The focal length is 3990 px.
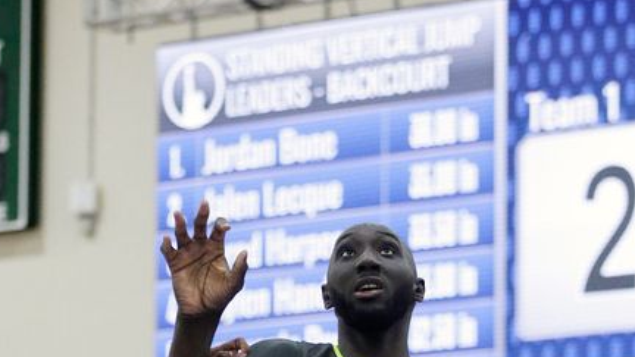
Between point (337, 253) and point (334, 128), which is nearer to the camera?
point (337, 253)

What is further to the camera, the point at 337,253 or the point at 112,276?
the point at 112,276

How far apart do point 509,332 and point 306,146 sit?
1549mm

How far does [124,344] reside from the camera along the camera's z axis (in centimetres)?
1824

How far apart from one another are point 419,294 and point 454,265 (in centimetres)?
832

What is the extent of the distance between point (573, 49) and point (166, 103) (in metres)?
2.68

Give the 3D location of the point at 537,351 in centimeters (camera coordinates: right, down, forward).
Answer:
(84, 66, 1521)

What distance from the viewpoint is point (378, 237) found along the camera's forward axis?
23.7ft

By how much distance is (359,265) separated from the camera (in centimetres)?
716

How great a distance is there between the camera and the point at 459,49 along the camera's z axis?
1588 centimetres

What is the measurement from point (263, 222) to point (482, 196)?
122 centimetres

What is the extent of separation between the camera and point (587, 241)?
1513 centimetres

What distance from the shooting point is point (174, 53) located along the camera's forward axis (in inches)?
690

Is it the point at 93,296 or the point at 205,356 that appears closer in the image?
the point at 205,356

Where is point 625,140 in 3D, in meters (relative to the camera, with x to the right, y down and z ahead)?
(1.17, -0.14, 15.10)

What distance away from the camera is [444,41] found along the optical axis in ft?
52.4

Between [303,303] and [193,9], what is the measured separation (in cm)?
147

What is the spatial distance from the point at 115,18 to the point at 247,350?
1036cm

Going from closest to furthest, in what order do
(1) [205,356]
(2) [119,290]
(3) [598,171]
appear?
1. (1) [205,356]
2. (3) [598,171]
3. (2) [119,290]

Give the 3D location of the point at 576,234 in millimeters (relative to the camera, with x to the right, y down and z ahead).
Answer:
(987, 212, 15180)

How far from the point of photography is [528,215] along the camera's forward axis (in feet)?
50.6

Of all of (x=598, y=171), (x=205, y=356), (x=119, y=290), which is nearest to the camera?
(x=205, y=356)

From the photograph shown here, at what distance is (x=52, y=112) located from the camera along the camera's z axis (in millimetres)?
18973
